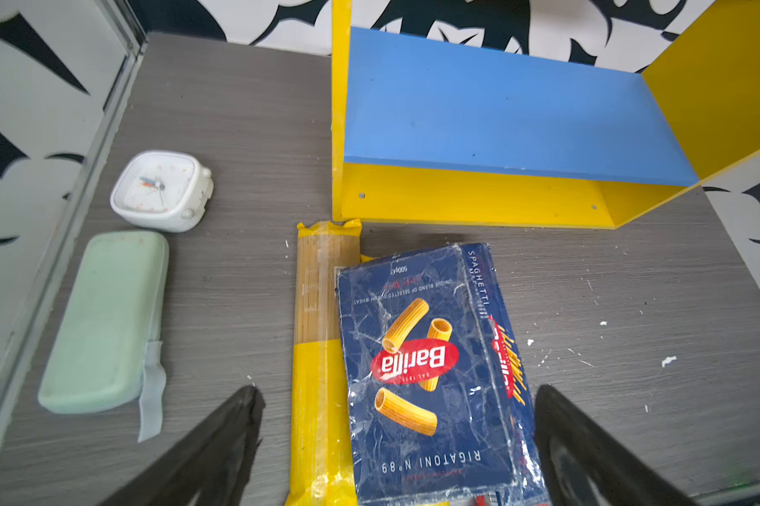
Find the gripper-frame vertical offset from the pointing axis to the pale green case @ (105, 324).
10.8 centimetres down
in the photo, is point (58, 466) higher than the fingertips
no
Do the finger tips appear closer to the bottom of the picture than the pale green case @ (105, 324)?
yes
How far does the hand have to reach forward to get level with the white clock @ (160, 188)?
28.5 centimetres
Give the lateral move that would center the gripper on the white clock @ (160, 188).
28.6 centimetres left
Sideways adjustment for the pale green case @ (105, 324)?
28.5 centimetres left
